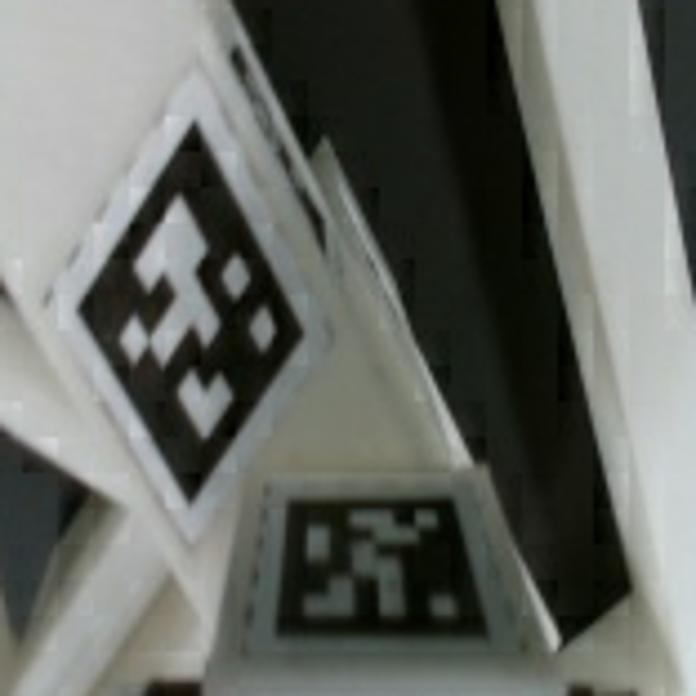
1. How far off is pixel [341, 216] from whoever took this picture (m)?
0.187 m
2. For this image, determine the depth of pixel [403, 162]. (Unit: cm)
19.0 cm
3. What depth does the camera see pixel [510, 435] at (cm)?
20.8 cm
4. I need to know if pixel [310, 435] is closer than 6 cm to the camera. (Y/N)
N
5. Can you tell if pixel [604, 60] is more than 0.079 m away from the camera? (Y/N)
Y
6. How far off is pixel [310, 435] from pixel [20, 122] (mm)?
45 mm
